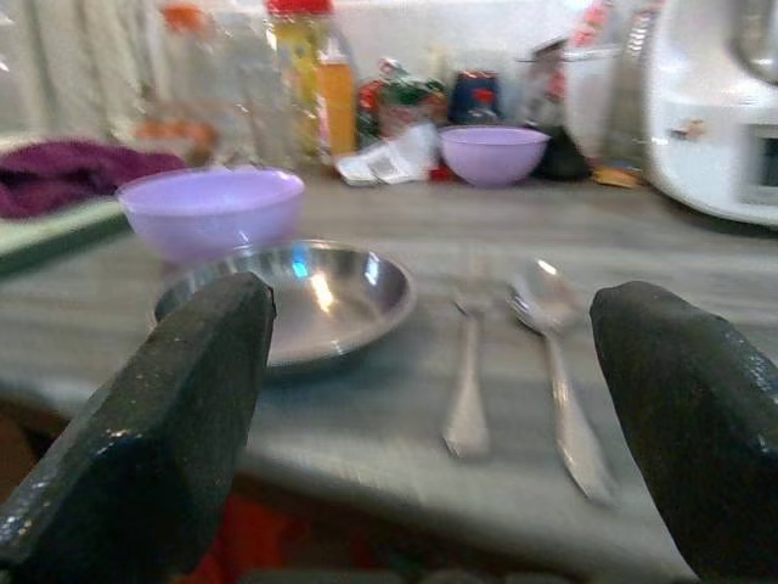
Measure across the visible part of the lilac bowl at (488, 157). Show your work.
Actual span ≈ 12.5 cm
Endpoints: (444, 157), (541, 157)
Apparent span = 541 - 444 = 97 px
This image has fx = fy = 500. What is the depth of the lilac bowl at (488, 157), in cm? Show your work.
Depth = focal length × actual span / apparent span = 500 × 12.5 / 97 = 64.4 cm
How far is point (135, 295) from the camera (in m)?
0.367
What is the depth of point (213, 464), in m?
0.070
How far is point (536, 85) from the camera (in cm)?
72.6
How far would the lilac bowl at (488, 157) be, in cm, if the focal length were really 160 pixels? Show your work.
Depth = focal length × actual span / apparent span = 160 × 12.5 / 97 = 20.6 cm
